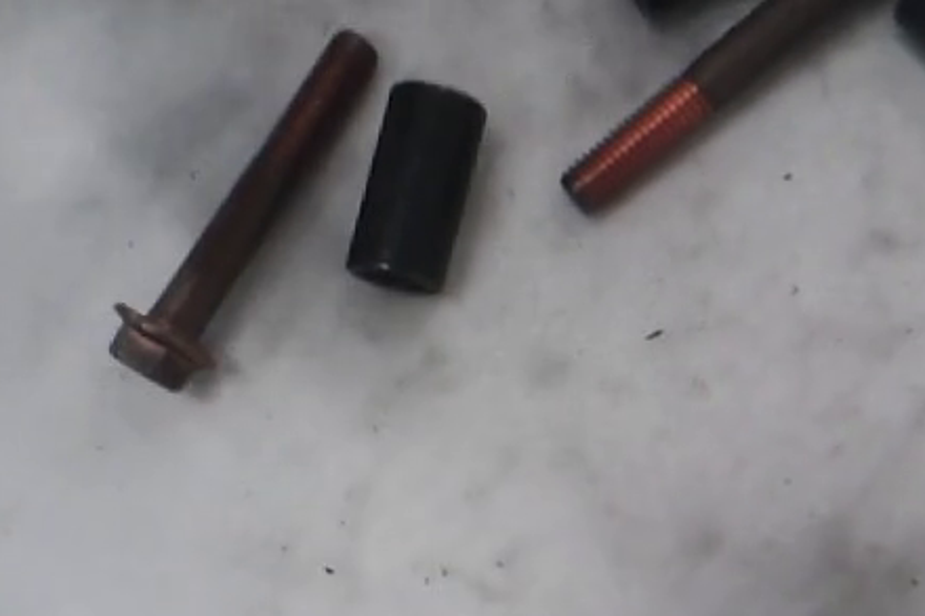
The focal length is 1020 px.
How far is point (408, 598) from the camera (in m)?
0.19
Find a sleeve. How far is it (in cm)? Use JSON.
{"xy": [417, 186], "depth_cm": 17.5}
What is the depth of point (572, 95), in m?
0.19
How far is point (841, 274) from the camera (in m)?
0.18
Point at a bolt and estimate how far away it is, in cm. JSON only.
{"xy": [249, 207], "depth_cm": 18.8}
